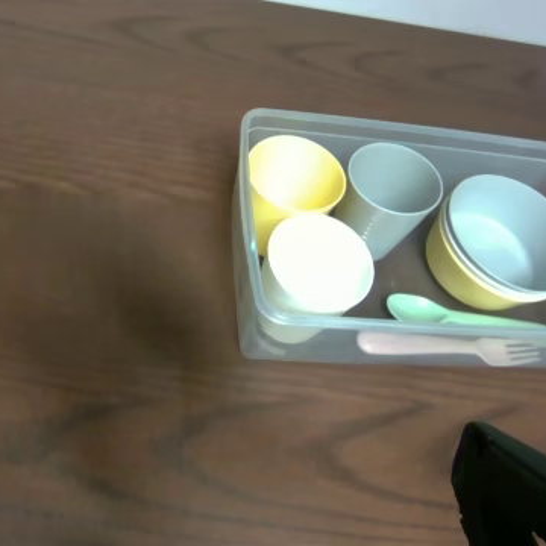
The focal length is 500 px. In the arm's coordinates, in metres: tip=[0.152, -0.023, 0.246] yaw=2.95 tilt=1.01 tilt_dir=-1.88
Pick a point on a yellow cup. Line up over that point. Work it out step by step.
Yellow cup: pixel (298, 181)
Going straight down, the gripper lands at: (138, 540)
Offset right in the image: about 0.106 m
Offset up in the image: about 0.263 m
Image right, in the arm's axes = (cos(yaw), sin(yaw)) = (cos(2.95), sin(2.95)) = (-0.982, 0.190)
Image up, in the arm's axes = (-sin(yaw), cos(yaw)) = (-0.190, -0.982)
Move = offset right * image right + offset up * image up = 0.106 * (-0.982, 0.190) + 0.263 * (-0.190, -0.982) = (-0.154, -0.238) m
New position = tip + move = (0.152, -0.023) + (-0.154, -0.238) = (-0.002, -0.261) m
Distance to move = sqrt((-0.154)^2 + (-0.238)^2) = 0.283 m
Already lined up (within 0.02 m)? 0.283 >= 0.02, so no
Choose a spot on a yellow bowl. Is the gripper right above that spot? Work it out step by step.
Yellow bowl: pixel (463, 285)
Going straight down, the gripper lands at: (138, 540)
Offset right in the image: about 0.254 m
Offset up in the image: about 0.192 m
Image right, in the arm's axes = (cos(yaw), sin(yaw)) = (cos(2.95), sin(2.95)) = (-0.982, 0.190)
Image up, in the arm's axes = (-sin(yaw), cos(yaw)) = (-0.190, -0.982)
Move = offset right * image right + offset up * image up = 0.254 * (-0.982, 0.190) + 0.192 * (-0.190, -0.982) = (-0.286, -0.140) m
New position = tip + move = (0.152, -0.023) + (-0.286, -0.140) = (-0.134, -0.163) m
Distance to move = sqrt((-0.286)^2 + (-0.140)^2) = 0.318 m
Lined up (within 0.02 m)? 0.318 >= 0.02, so no
